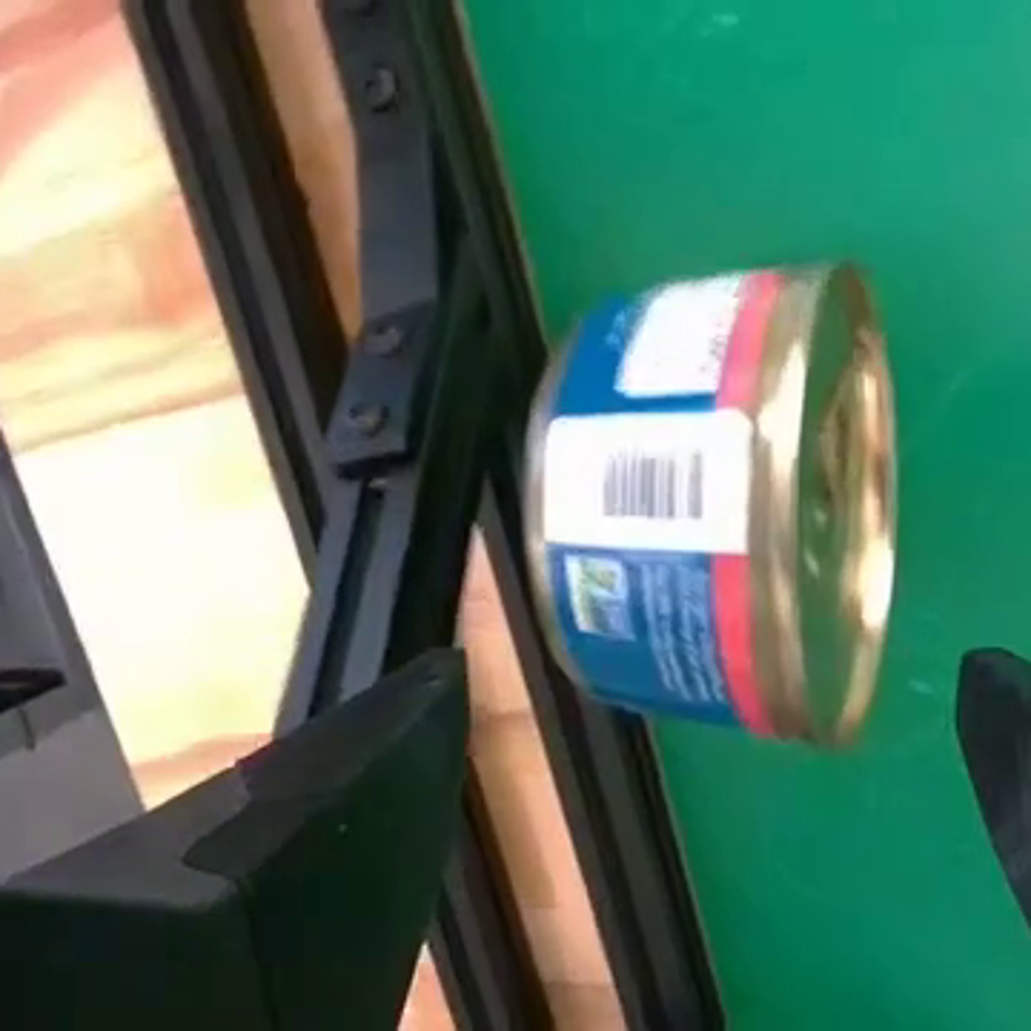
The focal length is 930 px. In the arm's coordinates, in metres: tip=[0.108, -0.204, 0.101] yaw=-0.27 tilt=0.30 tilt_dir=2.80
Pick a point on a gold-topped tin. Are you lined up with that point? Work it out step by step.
Gold-topped tin: pixel (728, 502)
Where the gripper would land: (762, 593)
Offset right in the picture ~ -0.006 m
Offset up in the picture ~ 0.013 m
Picture right, in the arm's axes = (cos(yaw), sin(yaw)) = (cos(-0.27), sin(-0.27)) = (0.964, -0.267)
Picture up, in the arm's axes = (-sin(yaw), cos(yaw)) = (0.267, 0.964)
Move = offset right * picture right + offset up * picture up = -0.006 * (0.964, -0.267) + 0.013 * (0.267, 0.964) = (-0.002, 0.014) m
Target = tip + move = (0.108, -0.204) + (-0.002, 0.014) = (0.106, -0.190) m
Distance to move = sqrt((-0.002)**2 + 0.014**2) = 0.014 m
Lined up (within 0.02 m)? 0.014 < 0.02, so yes
